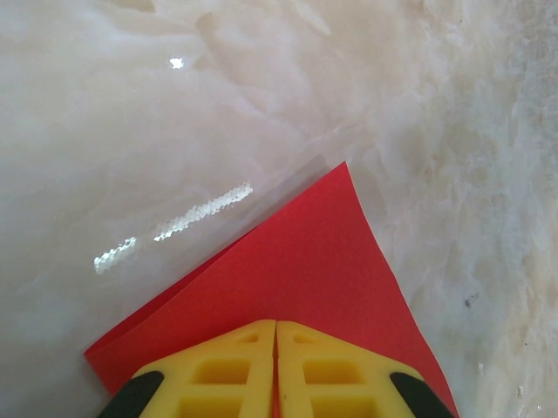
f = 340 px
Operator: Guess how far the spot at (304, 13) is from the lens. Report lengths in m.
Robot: 0.126 m
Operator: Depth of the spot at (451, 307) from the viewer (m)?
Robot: 0.159 m
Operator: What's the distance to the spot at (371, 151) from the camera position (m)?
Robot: 0.139 m
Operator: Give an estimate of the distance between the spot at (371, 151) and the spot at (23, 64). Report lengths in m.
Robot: 0.115 m
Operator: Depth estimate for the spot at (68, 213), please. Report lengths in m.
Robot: 0.074 m
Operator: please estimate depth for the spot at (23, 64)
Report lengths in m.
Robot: 0.073 m
